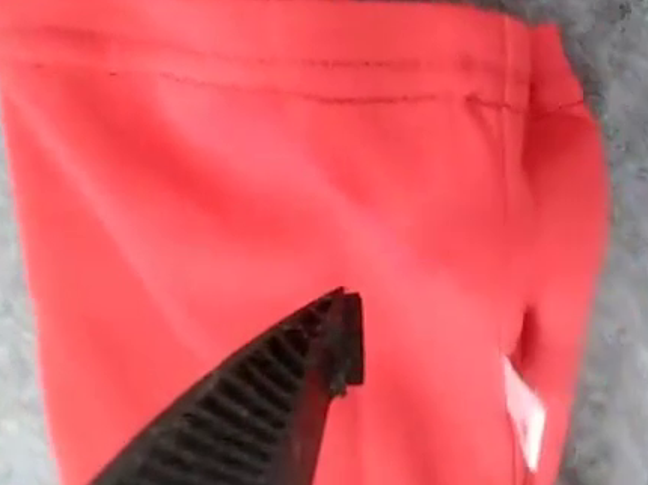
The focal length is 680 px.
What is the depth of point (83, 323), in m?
0.179
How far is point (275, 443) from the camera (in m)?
0.096
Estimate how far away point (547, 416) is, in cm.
17.7
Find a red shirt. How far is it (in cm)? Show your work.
Position in the image: (281, 166)
Endpoints: (19, 226), (587, 318)
Span in pixels = √((587 − 19)² + (318 − 226)²) = 575 px
True span ≈ 15.0 cm
Depth = focal length × true span ÷ span in pixels = 680 × 15.0 ÷ 575 = 17.7 cm
